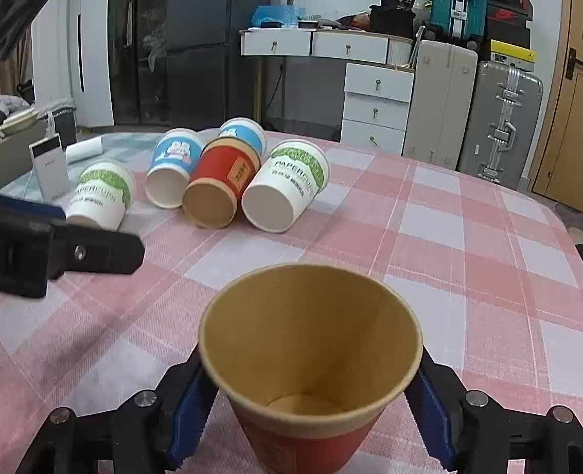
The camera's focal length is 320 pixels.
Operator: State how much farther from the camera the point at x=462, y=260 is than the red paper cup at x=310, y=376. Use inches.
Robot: 5.4 in
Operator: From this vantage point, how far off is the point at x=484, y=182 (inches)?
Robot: 18.1 in
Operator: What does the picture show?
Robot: A black gripper is at a brown and red object above a pink and white checked table, with several cup-like objects, drawers and suitcases behind.
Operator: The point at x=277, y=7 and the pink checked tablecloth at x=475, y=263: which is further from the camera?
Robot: the point at x=277, y=7
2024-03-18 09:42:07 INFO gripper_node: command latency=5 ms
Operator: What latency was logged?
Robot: The logged command latency was 5 ms.
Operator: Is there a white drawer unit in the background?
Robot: Yes, there is a white drawer unit in the background.
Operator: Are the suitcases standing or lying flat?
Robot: Standing upright
